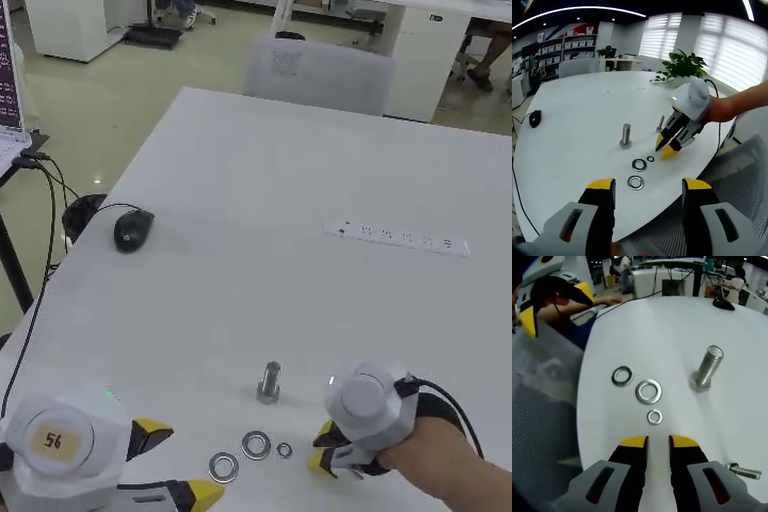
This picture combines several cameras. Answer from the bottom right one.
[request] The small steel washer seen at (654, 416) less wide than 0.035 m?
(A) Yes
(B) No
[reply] A
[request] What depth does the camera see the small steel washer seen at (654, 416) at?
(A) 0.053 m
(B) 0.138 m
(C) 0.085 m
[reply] B
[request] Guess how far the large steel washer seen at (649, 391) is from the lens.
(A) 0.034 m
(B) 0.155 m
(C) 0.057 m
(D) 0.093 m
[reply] B
